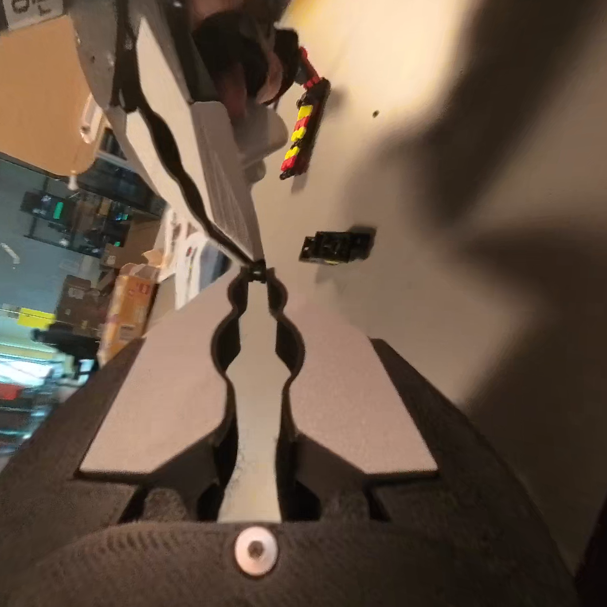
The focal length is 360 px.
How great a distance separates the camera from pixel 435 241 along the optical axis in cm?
15.9

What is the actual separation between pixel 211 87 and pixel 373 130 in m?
0.108

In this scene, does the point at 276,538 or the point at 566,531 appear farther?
the point at 566,531

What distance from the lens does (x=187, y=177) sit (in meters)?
0.161

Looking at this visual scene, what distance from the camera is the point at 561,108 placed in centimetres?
13.4

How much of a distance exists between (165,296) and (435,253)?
1.467 feet

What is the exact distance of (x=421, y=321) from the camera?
15.4 cm

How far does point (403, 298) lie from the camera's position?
16.4cm

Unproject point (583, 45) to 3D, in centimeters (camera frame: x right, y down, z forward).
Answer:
(9.2, -8.6, 13.4)

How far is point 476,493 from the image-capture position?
6.5cm

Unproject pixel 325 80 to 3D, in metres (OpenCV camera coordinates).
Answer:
(0.013, -0.165, 0.270)

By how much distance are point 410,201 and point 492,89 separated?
0.051 metres

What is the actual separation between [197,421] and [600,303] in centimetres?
11.3

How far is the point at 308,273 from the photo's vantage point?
229mm

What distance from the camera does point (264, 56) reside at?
0.162 metres

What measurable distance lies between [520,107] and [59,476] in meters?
0.183

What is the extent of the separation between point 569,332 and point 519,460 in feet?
0.131

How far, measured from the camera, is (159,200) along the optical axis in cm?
478.1

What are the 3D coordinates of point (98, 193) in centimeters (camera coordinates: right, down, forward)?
(-277.7, -146.9, 449.6)
